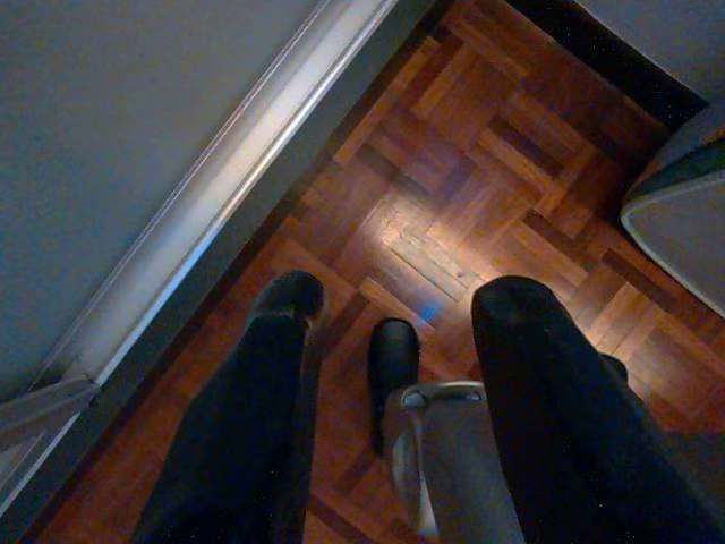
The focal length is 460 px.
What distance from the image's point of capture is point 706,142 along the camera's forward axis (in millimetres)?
445

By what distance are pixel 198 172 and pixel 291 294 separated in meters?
0.433

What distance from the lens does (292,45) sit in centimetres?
48.4

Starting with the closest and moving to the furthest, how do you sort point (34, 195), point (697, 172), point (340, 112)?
1. point (34, 195)
2. point (697, 172)
3. point (340, 112)

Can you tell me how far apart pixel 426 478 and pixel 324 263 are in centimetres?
44.7

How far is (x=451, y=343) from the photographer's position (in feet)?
2.131

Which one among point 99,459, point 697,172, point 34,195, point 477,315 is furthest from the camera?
point 99,459

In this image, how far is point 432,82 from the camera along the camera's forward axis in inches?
25.60

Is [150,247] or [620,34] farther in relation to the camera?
[620,34]

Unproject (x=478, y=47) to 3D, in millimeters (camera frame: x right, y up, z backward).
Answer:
(159, 318, -652)

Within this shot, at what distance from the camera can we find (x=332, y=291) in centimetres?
64.6

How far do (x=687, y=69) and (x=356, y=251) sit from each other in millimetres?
464

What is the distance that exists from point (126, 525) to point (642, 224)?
79.1 centimetres

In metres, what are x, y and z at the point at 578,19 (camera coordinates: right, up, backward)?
(0.277, 0.329, -0.601)

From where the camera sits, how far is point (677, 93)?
59.1 cm

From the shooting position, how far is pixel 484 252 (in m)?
0.651

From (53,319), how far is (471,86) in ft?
1.909

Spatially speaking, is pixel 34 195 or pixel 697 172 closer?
pixel 34 195

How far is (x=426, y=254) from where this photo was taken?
650 millimetres

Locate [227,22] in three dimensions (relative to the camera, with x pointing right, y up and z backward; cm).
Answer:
(-11.0, 19.7, -36.3)

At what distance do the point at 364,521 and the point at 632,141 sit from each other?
65.4cm

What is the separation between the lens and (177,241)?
1.641 feet
